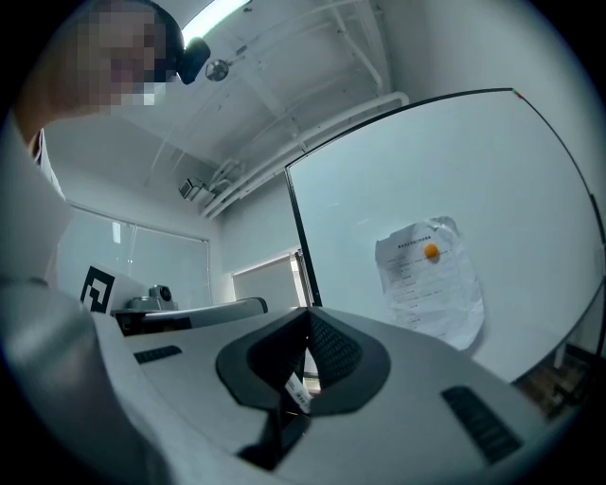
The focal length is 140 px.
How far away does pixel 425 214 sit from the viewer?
26.4 cm

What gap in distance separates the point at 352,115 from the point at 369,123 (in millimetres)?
1371

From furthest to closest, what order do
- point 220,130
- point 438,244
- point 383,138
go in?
point 220,130 > point 383,138 > point 438,244

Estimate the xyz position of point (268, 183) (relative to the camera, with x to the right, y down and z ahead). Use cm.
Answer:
(-59.7, -92.3, 218.4)

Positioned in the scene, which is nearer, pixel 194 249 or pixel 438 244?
pixel 438 244

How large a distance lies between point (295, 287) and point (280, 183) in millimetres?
1523

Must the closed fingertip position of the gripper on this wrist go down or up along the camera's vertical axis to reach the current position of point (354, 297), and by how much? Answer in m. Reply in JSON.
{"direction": "down", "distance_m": 0.081}

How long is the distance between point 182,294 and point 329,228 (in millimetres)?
2315

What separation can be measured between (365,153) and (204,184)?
2.732 m

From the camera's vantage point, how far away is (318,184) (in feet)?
1.362

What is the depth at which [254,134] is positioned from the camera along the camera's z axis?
1980 mm

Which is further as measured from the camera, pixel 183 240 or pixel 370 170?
pixel 183 240

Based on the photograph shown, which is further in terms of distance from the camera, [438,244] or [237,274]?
[237,274]

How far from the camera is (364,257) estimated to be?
0.318 meters

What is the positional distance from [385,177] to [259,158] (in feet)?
8.447

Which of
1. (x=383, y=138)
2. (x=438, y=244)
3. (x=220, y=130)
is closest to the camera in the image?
(x=438, y=244)

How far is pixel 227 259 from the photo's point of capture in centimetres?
234.4

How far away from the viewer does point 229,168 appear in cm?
193.0

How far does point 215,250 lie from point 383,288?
8.800 feet

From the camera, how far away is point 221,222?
8.442ft

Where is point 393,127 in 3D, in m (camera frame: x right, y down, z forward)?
(0.267, -0.343, 0.327)

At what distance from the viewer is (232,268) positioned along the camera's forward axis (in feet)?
7.403

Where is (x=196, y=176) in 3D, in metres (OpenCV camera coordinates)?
(-2.143, -1.255, 2.284)

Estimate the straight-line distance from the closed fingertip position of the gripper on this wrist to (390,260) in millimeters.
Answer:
259

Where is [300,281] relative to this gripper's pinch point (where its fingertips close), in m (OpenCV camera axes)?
(-0.054, 0.479, 1.688)

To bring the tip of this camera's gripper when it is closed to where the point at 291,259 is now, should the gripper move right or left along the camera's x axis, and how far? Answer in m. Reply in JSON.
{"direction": "left", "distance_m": 0.184}

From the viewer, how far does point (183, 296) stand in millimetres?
1588
